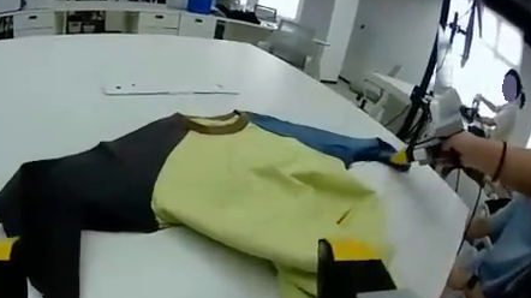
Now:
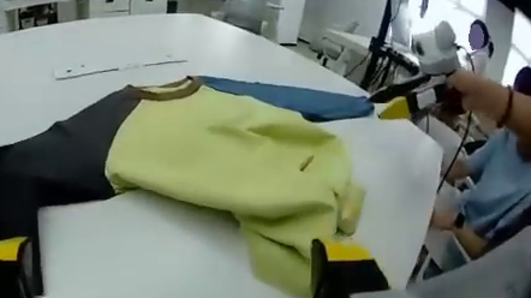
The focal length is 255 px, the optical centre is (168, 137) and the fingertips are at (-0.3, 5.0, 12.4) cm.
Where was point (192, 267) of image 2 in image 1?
out of view
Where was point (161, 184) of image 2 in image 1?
[205, 224]
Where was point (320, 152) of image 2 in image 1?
[357, 206]
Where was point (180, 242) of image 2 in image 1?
[218, 285]
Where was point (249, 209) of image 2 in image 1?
[288, 260]
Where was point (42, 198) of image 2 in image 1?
[86, 222]
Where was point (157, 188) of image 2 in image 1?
[201, 227]
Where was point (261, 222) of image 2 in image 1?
[299, 275]
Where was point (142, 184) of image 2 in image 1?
[186, 221]
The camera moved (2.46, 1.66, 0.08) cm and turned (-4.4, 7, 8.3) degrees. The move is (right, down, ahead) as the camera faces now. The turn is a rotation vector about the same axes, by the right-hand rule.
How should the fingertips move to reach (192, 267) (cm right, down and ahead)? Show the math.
Same point in image 1: out of view, so can't triangulate
Estimated depth ≈ 18.1 cm
Right of the camera ≈ 1.9 cm
Down from the camera ≈ 10.2 cm
From the fingertips = (right, down, depth) - fingertips = (1.9, 10.2, 18.1) - (-0.3, 5.0, 12.4) = (2.2, 5.2, 5.7) cm
Between the fingers? no
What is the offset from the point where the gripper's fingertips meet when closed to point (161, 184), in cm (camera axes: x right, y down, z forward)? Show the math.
Same point in image 1: (205, 224)
Lens distortion: too large to triangulate
Estimated depth ≈ 23.6 cm
Right of the camera = (x - centre x) · depth / focal length = (161 - 168) · 23.6 / 255 = -0.6 cm
Down from the camera = (y - centre y) · depth / focal length = (184 - 137) · 23.6 / 255 = 4.3 cm
From the fingertips = (right, down, depth) - fingertips = (-0.6, 4.3, 23.6) - (-0.3, 5.0, 12.4) = (-0.3, -0.7, 11.2) cm
Between the fingers? no
